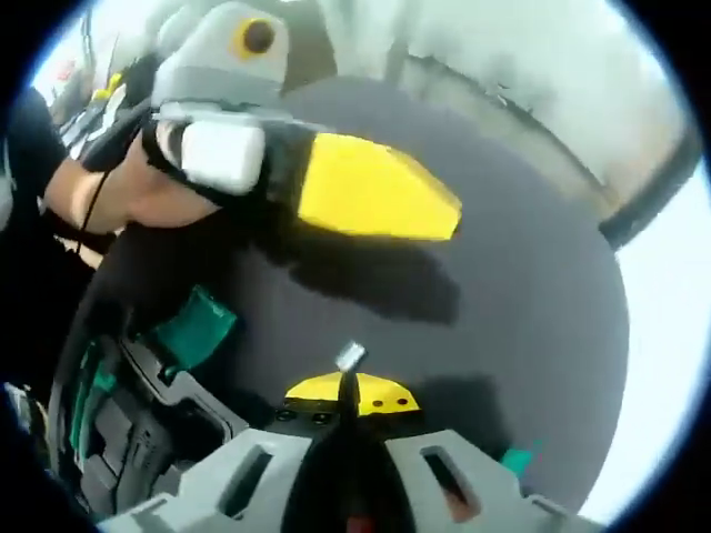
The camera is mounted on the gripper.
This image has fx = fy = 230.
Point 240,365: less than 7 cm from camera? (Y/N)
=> N
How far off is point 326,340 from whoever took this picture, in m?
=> roughly 0.130 m
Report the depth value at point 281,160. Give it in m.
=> roughly 0.072 m
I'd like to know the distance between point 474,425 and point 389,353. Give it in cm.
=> roughly 8.1 cm
